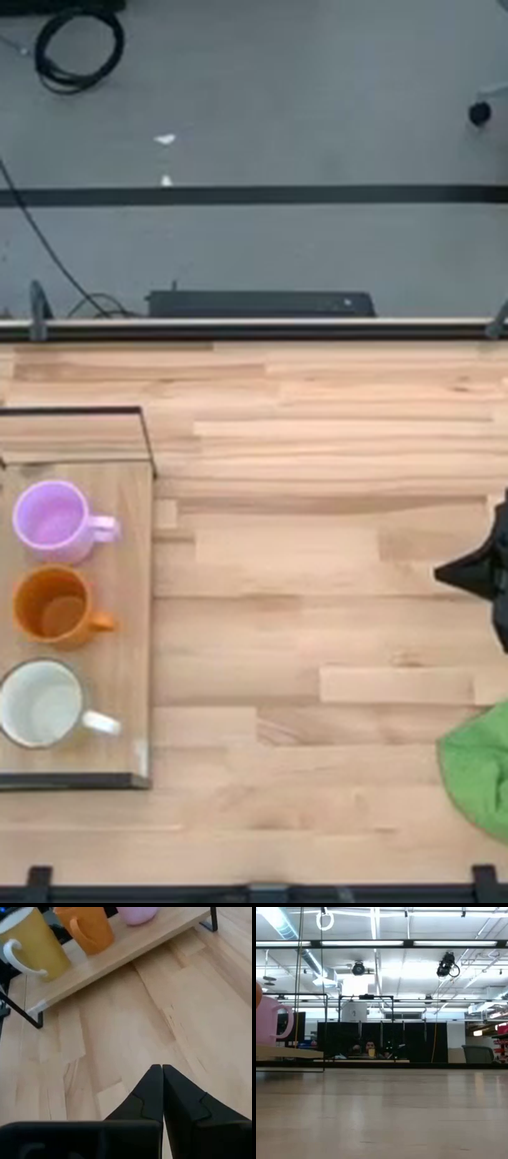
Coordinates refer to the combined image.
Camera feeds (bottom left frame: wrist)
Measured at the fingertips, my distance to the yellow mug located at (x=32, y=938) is 40.3 centimetres.
